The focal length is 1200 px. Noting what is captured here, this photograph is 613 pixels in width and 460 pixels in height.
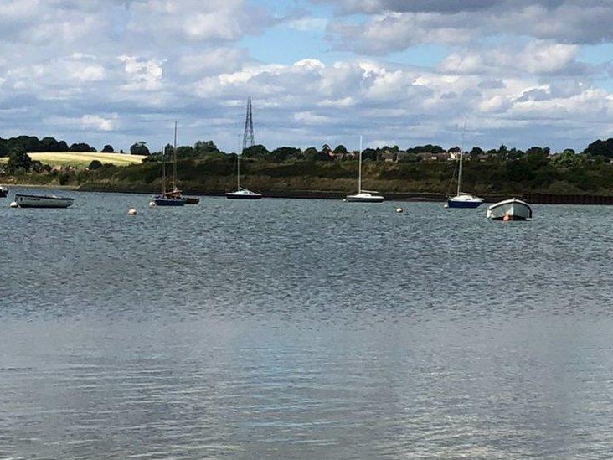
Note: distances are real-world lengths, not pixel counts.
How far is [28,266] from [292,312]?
81.1 ft

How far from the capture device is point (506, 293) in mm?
51536

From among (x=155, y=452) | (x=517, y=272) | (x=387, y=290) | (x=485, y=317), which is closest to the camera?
(x=155, y=452)

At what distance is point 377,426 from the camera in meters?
22.9

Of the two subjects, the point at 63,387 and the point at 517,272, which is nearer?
the point at 63,387

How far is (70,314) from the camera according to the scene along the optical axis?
40258mm

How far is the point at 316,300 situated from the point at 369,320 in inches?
273

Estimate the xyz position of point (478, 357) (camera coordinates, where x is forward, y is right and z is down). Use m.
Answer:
(31.98, 4.58, 3.39)

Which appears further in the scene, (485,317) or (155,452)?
(485,317)

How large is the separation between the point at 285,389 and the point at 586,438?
7.06 m

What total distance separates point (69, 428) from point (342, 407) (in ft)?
18.5

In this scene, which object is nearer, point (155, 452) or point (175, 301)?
point (155, 452)

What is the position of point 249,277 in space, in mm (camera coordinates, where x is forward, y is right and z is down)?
(57411, -2707, 2286)

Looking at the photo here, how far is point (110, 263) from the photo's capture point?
66071 mm

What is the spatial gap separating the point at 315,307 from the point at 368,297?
4.96m

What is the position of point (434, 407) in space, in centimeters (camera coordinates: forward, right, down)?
(2481, 264, 367)

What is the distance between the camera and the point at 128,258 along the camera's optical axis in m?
70.6

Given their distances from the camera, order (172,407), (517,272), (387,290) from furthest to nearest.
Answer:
(517,272) > (387,290) > (172,407)

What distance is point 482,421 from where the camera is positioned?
2351cm

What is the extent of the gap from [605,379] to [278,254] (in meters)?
49.0

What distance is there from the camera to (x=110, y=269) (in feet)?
202

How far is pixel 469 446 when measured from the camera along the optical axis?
70.1 ft

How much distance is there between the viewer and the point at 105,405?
24440 millimetres
